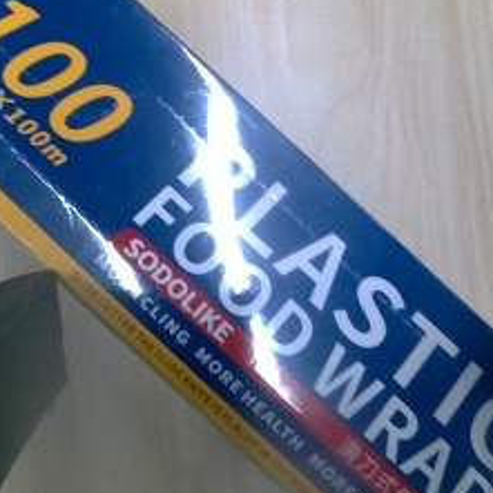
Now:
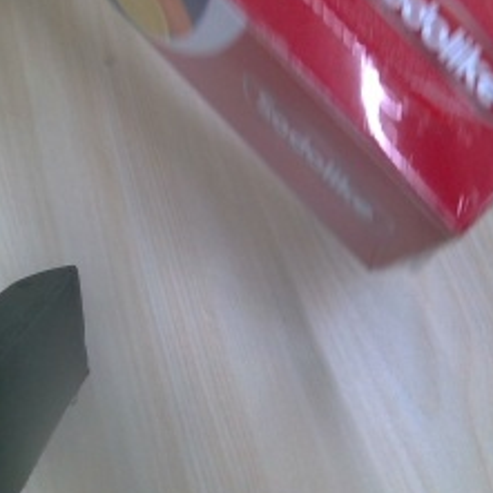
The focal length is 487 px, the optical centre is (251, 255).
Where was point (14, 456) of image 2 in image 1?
on the gripper
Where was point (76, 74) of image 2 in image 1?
out of view
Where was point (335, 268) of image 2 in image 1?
hidden
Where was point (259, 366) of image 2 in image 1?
hidden
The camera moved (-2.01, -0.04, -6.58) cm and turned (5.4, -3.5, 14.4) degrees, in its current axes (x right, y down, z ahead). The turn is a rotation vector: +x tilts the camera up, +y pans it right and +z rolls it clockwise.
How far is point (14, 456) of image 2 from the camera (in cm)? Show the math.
Same point in image 1: it moves with the camera, so can't triangulate
Estimated depth ≈ 7.2 cm
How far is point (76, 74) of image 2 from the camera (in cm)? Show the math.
Same point in image 1: out of view, so can't triangulate
Estimated depth ≈ 23.8 cm
